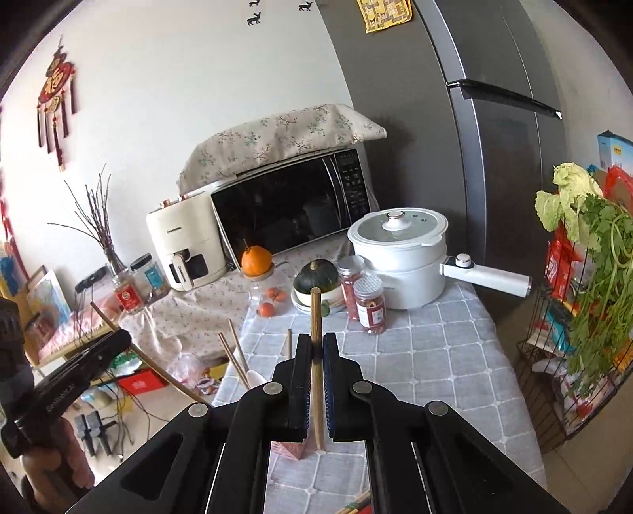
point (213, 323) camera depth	78.7 cm.
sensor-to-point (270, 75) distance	72.0 cm.
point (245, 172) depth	60.5 cm.
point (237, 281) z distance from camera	77.3 cm.
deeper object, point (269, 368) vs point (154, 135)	Point (154, 135).
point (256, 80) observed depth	71.6 cm.
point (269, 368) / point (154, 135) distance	97.2 cm.
